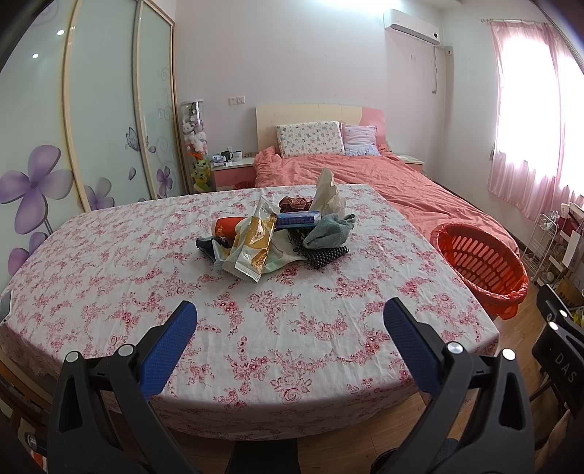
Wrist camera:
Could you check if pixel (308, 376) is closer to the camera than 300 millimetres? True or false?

True.

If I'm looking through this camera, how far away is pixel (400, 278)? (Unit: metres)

0.323 metres.

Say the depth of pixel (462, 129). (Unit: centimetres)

211.8 centimetres.

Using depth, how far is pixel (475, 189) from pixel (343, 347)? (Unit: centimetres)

310.8 centimetres.

